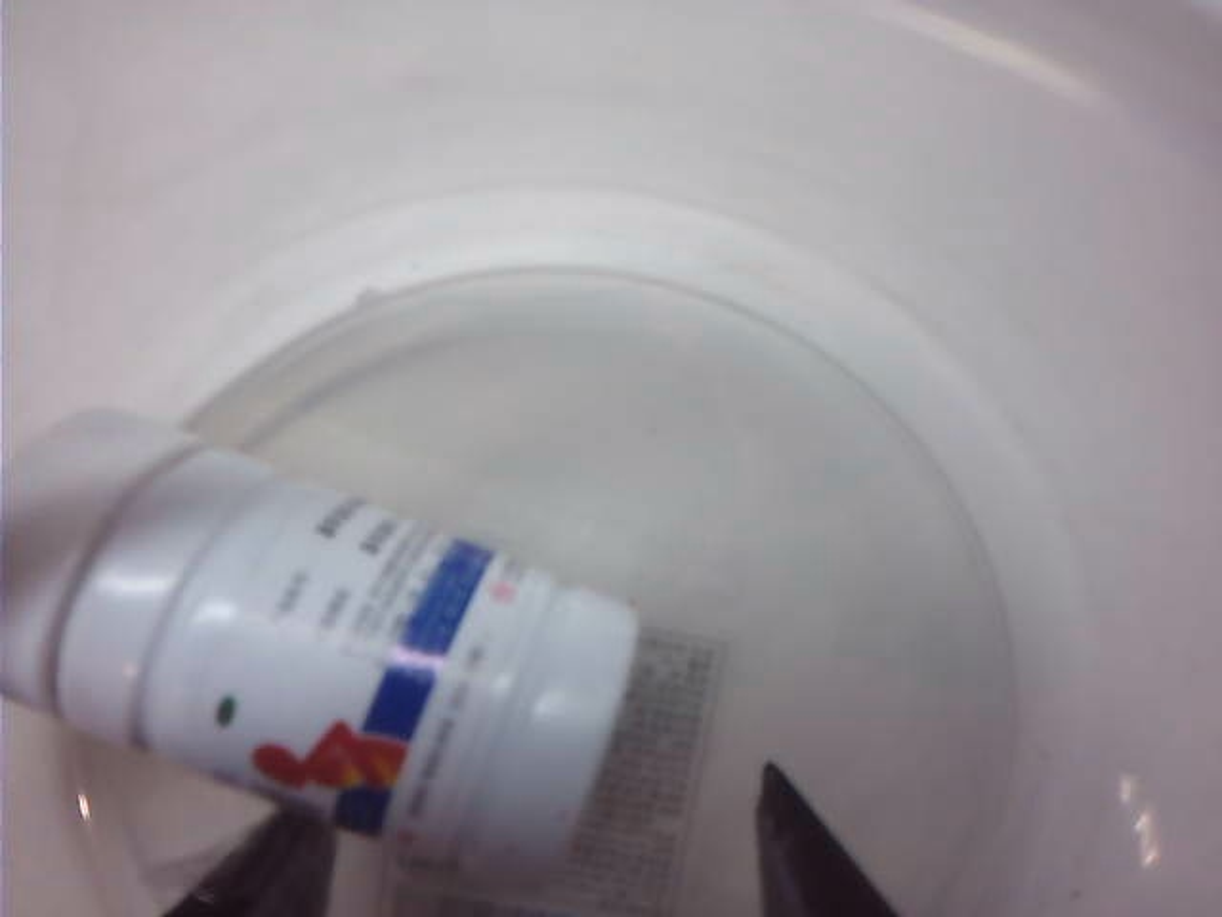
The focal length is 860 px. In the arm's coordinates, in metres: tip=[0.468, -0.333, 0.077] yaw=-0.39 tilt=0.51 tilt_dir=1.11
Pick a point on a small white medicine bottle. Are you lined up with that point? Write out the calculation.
Small white medicine bottle: pixel (327, 669)
Where the gripper would land: (542, 808)
Gap right in the image: about -0.019 m
Gap up in the image: about 0.018 m
Image right, in the arm's axes = (cos(yaw), sin(yaw)) = (cos(-0.39), sin(-0.39)) = (0.925, -0.380)
Image up, in the arm's axes = (-sin(yaw), cos(yaw)) = (0.380, 0.925)
Move = gap right * image right + gap up * image up = -0.019 * (0.925, -0.380) + 0.018 * (0.380, 0.925) = (-0.011, 0.024) m
Goal = tip + move = (0.468, -0.333) + (-0.011, 0.024) = (0.457, -0.309) m
Distance to move = sqrt((-0.011)^2 + 0.024^2) = 0.026 m
Lined up (within 0.02 m)? 0.026 >= 0.02, so no
